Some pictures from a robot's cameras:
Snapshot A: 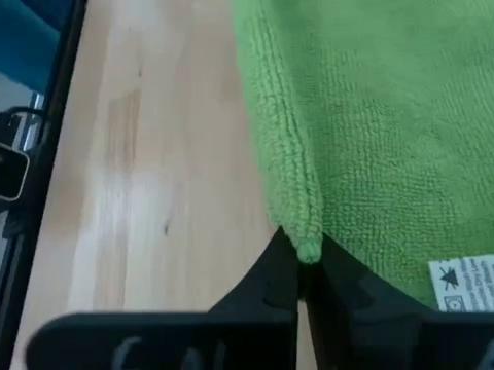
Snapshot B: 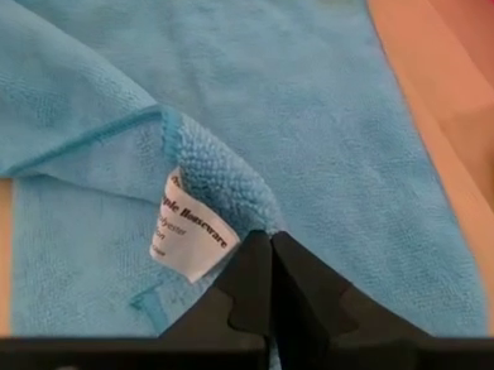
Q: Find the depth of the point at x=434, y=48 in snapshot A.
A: 0.151 meters
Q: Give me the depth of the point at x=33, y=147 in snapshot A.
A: 0.289 meters
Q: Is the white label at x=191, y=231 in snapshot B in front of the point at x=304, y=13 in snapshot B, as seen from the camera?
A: Yes
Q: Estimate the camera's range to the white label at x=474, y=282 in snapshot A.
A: 0.109 meters
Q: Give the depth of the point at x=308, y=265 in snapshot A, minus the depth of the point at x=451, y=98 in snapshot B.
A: -0.165 meters
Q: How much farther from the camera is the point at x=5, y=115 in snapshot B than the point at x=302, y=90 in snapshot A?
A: 0.053 meters
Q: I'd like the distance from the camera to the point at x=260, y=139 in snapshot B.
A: 0.225 meters
